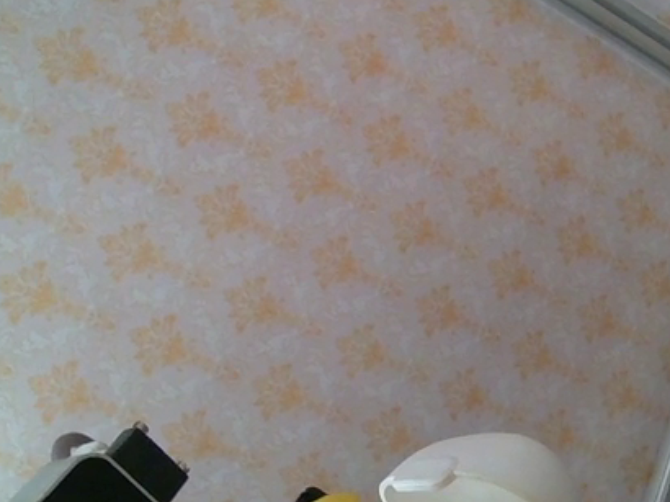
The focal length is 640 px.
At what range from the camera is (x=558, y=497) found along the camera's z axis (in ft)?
0.31

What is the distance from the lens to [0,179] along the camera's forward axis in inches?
24.49

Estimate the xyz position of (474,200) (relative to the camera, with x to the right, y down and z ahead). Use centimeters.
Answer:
(15.6, -5.6, 70.4)

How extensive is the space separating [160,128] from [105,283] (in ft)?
0.52

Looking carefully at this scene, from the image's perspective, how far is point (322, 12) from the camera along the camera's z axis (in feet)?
2.28

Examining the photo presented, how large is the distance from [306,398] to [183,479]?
1.521 ft

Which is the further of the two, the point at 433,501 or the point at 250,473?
the point at 250,473

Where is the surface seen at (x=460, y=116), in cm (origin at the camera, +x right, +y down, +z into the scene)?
(14.0, -14.9, 71.2)

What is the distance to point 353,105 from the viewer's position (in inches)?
27.17

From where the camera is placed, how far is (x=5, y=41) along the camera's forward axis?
0.64m

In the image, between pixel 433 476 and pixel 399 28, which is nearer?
pixel 433 476

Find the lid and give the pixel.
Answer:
(482, 483)

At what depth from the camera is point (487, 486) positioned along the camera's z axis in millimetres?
98

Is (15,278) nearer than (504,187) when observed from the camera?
Yes

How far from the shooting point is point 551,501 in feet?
0.31

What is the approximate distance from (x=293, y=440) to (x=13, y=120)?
39.8cm

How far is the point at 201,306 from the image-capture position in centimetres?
64.0

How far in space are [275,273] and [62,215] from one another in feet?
0.66
